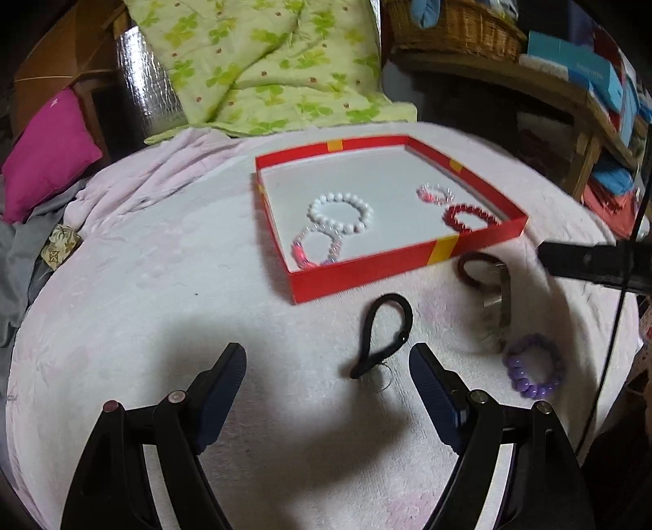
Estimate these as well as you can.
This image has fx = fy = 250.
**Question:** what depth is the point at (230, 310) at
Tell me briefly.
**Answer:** The camera sees the point at (230, 310) at a depth of 18.8 cm.

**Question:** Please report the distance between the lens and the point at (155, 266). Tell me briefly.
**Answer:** The point at (155, 266) has a depth from the camera of 23.0 cm.

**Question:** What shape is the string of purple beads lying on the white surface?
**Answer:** A ring

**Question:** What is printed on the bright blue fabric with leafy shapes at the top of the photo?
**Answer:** That fabric is actually pale yellow-green, with green leafy shapes and small dark dots.

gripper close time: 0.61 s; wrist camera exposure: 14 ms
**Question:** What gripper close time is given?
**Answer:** 0.61 s

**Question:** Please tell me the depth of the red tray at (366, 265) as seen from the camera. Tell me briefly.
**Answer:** The red tray at (366, 265) is at a depth of 17.5 cm.

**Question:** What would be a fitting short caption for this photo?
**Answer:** Beaded bracelets on a cloth-covered table

